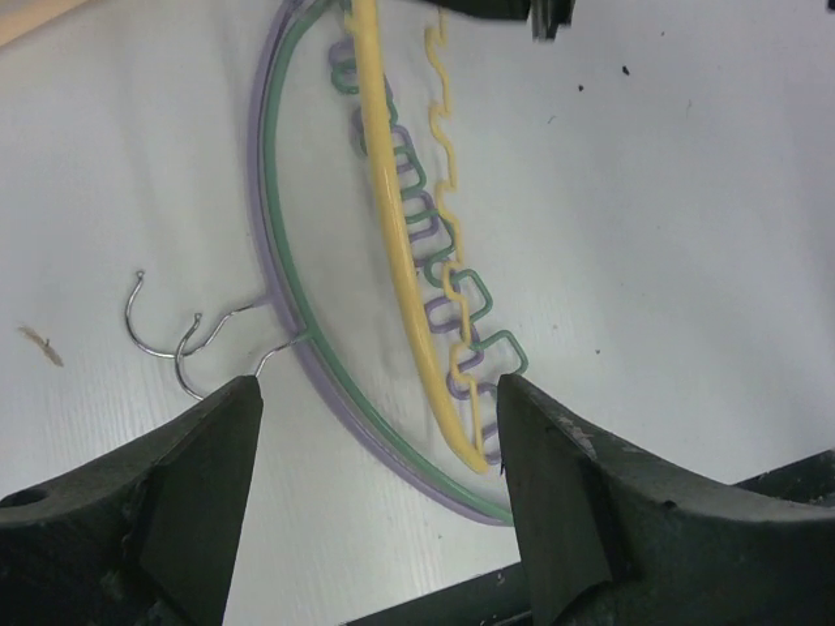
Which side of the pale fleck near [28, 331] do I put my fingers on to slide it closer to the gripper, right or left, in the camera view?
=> Left.
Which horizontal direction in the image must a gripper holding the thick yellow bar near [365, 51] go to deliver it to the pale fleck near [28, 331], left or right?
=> Left.
